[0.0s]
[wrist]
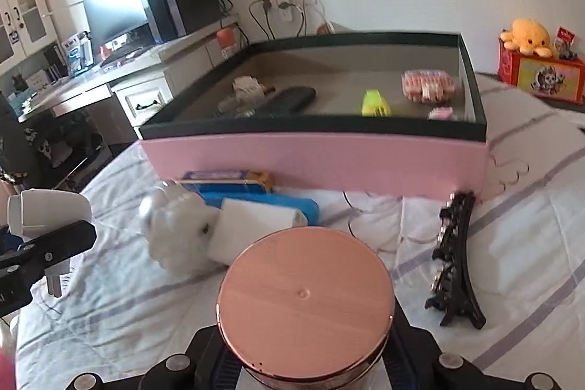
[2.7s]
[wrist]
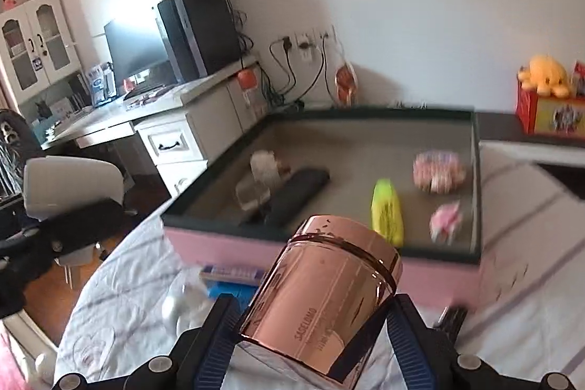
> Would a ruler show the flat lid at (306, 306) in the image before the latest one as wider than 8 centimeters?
No.
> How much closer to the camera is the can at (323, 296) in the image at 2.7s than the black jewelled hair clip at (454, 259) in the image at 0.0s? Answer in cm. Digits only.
6.5
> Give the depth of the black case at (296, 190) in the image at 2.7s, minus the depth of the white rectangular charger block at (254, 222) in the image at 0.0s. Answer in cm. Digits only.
16.3
